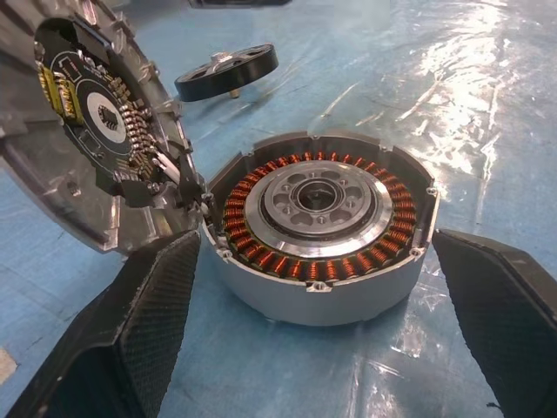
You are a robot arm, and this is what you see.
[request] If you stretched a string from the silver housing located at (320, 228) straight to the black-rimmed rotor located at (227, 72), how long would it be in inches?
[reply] approx. 6.1 inches
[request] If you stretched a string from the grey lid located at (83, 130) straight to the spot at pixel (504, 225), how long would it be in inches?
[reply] approx. 6.5 inches
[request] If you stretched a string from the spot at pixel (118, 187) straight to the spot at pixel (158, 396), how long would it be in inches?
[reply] approx. 2.3 inches
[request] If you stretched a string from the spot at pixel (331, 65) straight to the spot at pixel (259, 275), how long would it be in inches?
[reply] approx. 9.9 inches
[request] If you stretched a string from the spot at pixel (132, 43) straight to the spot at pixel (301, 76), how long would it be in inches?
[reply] approx. 7.5 inches
